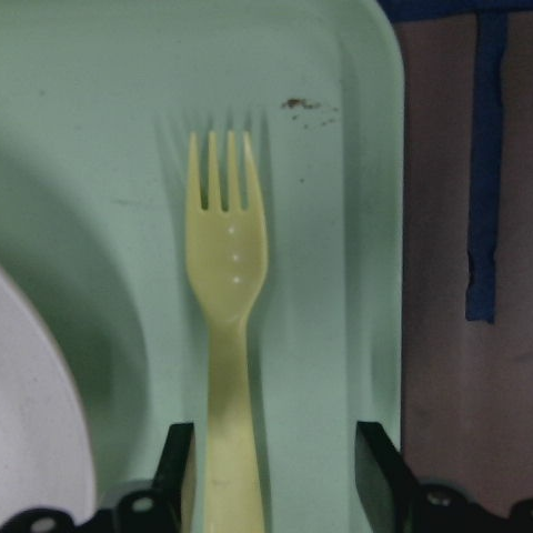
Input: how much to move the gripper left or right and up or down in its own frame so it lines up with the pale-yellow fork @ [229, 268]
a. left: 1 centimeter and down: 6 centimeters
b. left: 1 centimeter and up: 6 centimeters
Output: b
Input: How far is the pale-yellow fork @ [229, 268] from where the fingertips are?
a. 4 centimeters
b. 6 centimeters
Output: b
